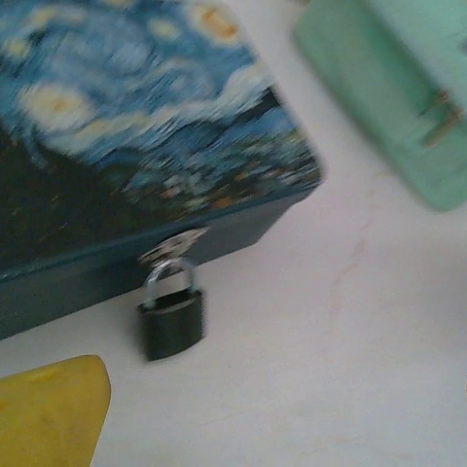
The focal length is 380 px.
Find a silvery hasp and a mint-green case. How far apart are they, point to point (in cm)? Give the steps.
Silvery hasp: pixel (171, 248), depth ≈ 16.1 cm
Mint-green case: pixel (437, 108), depth ≈ 31.1 cm
Difference in the image plane ≈ 20.4 cm
Depth difference = 31.1 - 16.1 = 15.0 cm
Straight-line distance = √(difference in the image plane² + depth difference²) = √(20.4² + 15.0²) = 25.3 cm
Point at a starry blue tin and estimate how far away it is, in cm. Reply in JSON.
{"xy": [117, 117], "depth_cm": 15.4}
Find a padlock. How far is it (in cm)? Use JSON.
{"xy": [172, 315], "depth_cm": 17.7}
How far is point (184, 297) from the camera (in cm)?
18.4
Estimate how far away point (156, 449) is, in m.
0.173
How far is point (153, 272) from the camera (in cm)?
16.8
